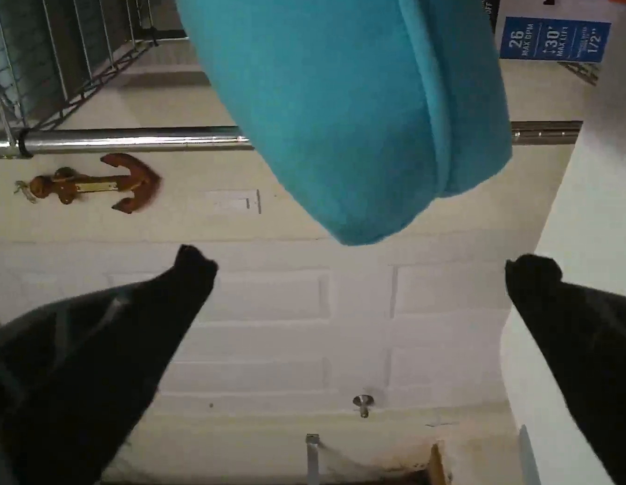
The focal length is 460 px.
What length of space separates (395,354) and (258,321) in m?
0.456

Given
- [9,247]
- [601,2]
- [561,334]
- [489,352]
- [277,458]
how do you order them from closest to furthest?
[561,334] < [601,2] < [9,247] < [489,352] < [277,458]

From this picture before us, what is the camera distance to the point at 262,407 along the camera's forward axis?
1.681m

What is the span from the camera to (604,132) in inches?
12.11

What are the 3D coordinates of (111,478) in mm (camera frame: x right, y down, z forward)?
(-860, 1017, 1977)

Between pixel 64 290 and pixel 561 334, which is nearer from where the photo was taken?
pixel 561 334

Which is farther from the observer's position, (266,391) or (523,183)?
(266,391)

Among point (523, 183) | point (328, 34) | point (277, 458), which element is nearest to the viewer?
point (328, 34)

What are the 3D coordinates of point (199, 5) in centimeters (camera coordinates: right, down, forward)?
(-3.5, -6.9, 12.7)

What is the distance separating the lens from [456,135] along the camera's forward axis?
5.03 inches

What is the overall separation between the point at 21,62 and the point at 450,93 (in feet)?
1.766

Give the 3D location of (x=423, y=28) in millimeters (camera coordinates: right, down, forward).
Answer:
(29, -55, 109)

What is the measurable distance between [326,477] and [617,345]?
2.075 metres

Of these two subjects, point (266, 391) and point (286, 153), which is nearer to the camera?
point (286, 153)

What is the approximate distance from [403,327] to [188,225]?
717 millimetres

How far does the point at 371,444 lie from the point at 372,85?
73.48 inches

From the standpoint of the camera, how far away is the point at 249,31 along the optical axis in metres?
0.119

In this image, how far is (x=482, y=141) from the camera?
0.134 m

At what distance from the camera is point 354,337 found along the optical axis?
1.453m

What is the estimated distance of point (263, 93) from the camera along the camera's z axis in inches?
5.11

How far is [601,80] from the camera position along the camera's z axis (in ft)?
0.991

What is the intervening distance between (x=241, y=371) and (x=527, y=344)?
1.208 meters

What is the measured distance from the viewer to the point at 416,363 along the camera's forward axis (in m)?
1.536
